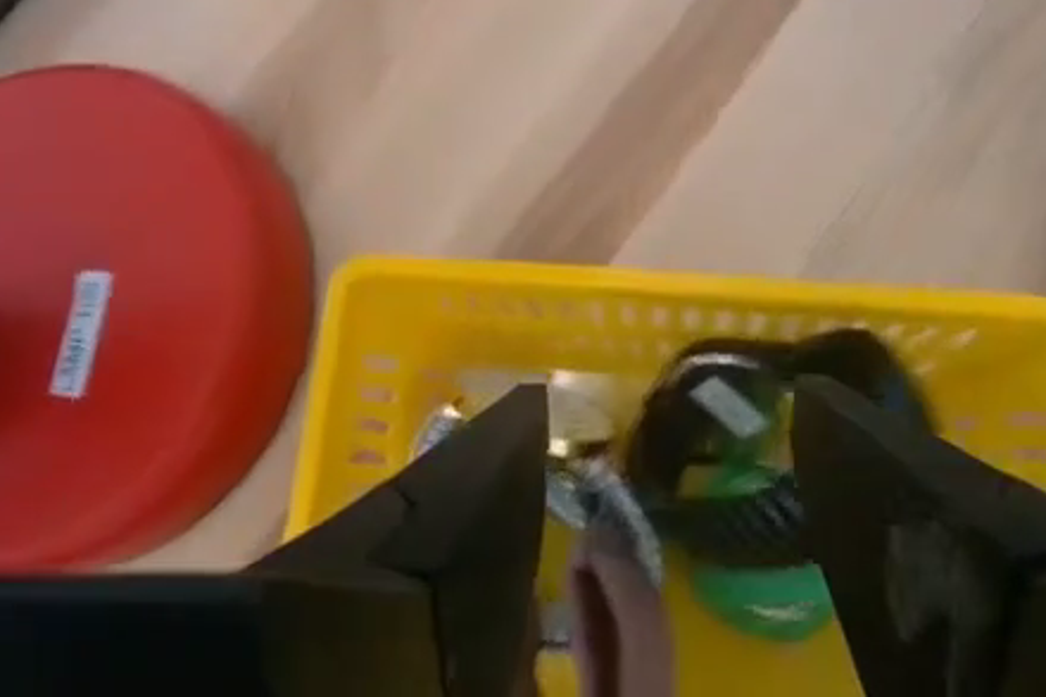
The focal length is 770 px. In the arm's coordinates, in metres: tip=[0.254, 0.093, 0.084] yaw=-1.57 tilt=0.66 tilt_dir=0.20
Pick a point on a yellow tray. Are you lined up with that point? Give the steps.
Yellow tray: at (393, 319)
Where the gripper would land if lowered vertically: (694, 436)
Offset right in the image ≈ -0.066 m
Offset up in the image ≈ 0.026 m
Image right, in the arm's axes = (cos(yaw), sin(yaw)) = (cos(-1.57), sin(-1.57)) = (0.001, -1.000)
Image up, in the arm's axes = (-sin(yaw), cos(yaw)) = (1.000, 0.001)
Move = offset right × image right + offset up × image up = -0.066 × (0.001, -1.000) + 0.026 × (1.000, 0.001) = (0.026, 0.066) m
Goal = tip + move = (0.254, 0.093) + (0.026, 0.066) = (0.280, 0.159) m
Distance to move = √(0.026² + 0.066²) = 0.071 m
Lined up (within 0.02 m)? 0.071 ≥ 0.02, so no
